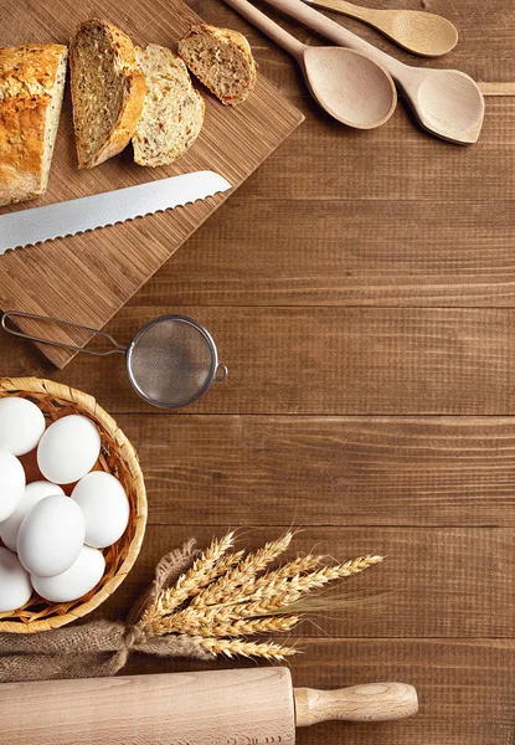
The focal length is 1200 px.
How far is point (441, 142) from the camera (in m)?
0.92
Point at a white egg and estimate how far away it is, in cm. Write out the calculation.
Position in the image: (51, 535)
Opposite edges: (36, 574), (67, 497)
Size in pixels = √((67 − 36)² + (574 − 497)²) = 83 px
Physical size ≈ 5.4 cm
Distance from the camera = focal length × physical size ÷ size in pixels = 1200 × 5.4 ÷ 83 = 78.1 cm
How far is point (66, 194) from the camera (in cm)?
89.1
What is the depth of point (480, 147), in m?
0.92
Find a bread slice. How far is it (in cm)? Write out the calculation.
Position in the image: (103, 91)
Opposite edges: (103, 20), (103, 162)
Size in pixels = 162 − 20 = 142 px
Physical size ≈ 10.2 cm
Distance from the camera = focal length × physical size ÷ size in pixels = 1200 × 10.2 ÷ 142 = 86.2 cm
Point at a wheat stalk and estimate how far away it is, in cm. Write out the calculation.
Position in the image: (245, 596)
Opposite edges: (145, 623), (381, 559)
Size in pixels = √((381 − 145)² + (623 − 559)²) = 245 px
Physical size ≈ 17.8 cm
Distance from the camera = focal length × physical size ÷ size in pixels = 1200 × 17.8 ÷ 245 = 87.2 cm
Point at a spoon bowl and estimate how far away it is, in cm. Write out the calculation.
Position in the image: (349, 86)
Opposite edges: (303, 52), (390, 116)
Size in pixels = √((390 − 303)² + (116 − 52)²) = 108 px
Physical size ≈ 8.2 cm
Distance from the camera = focal length × physical size ÷ size in pixels = 1200 × 8.2 ÷ 108 = 91.1 cm
